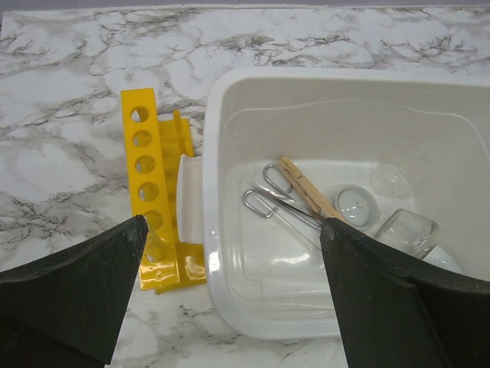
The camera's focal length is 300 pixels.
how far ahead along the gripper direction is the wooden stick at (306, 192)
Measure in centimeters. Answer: approx. 17.6 centimeters
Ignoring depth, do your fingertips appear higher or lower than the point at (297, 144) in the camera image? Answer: lower
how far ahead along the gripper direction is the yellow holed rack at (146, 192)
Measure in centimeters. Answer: approx. 12.2 centimeters
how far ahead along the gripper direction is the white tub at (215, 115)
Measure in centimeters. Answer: approx. 13.3 centimeters
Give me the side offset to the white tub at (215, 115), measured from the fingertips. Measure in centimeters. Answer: 2.1 centimeters to the left
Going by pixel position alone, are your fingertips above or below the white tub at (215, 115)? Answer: below
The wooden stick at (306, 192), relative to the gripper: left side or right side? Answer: right
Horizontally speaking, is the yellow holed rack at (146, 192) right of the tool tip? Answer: no
